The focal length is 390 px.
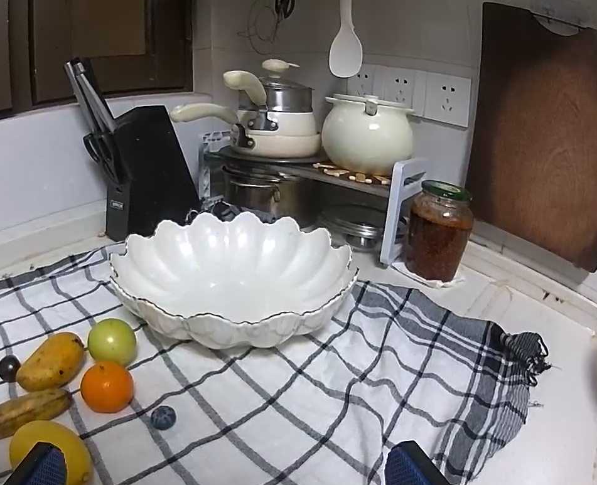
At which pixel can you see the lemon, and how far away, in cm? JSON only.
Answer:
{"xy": [73, 448], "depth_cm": 19.6}

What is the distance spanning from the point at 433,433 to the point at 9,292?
533 mm

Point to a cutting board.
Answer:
(547, 138)

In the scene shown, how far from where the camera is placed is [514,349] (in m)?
0.407

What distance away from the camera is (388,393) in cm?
33.3

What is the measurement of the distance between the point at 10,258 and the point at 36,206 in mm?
101

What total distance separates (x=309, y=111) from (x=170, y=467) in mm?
640

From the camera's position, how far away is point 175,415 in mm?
279

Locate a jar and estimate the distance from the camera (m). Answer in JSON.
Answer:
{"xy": [435, 232], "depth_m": 0.562}

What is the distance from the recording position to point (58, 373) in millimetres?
283

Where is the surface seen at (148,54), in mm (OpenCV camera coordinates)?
(-287, -415, 712)

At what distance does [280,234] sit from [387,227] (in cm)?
16.1

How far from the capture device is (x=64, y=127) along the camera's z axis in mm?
560

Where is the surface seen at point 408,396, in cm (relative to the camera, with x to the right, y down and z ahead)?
(11.2, 14.2, 34.3)

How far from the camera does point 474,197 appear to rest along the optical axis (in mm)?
627

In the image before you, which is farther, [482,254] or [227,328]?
[482,254]

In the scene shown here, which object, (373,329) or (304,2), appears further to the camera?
(304,2)

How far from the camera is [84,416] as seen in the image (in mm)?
264

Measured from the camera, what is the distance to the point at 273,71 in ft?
2.251

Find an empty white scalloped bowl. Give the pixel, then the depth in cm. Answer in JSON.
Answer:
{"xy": [228, 277], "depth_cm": 51.9}

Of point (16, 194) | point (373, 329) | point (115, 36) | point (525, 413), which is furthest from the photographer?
point (115, 36)
